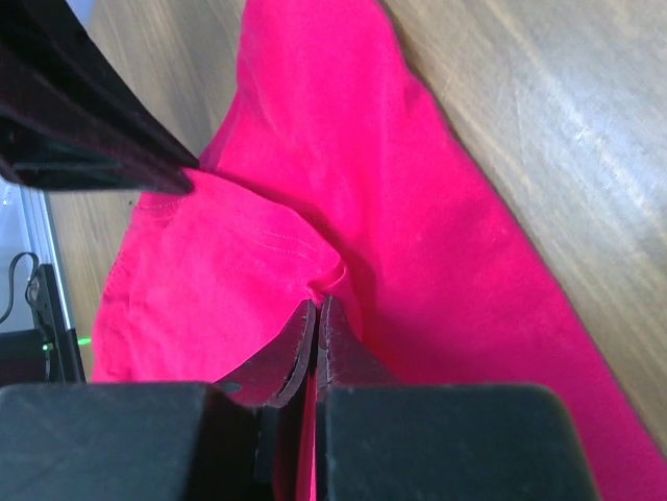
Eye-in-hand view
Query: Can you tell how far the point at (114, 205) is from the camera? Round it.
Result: 34 centimeters
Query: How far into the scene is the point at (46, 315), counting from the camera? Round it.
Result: 43 centimeters
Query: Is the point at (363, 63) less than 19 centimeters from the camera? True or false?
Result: True
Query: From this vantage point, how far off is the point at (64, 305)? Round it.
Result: 42 centimeters
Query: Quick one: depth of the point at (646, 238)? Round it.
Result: 11 centimeters
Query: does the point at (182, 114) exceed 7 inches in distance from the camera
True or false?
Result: True
